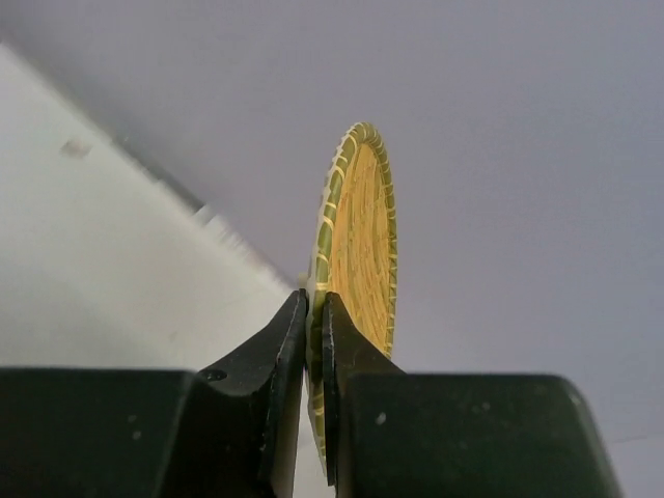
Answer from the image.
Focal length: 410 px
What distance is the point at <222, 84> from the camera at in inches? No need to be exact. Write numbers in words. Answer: Twenty inches.
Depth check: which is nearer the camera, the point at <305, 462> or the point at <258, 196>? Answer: The point at <305, 462>.
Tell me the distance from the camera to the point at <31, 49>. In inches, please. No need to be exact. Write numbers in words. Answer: Twenty inches.
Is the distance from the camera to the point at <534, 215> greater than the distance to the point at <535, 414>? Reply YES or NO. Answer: YES.
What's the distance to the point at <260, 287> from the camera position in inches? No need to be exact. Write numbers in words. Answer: Twenty-three inches.
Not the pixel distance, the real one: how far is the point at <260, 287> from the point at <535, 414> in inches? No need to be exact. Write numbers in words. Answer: Twenty-two inches.
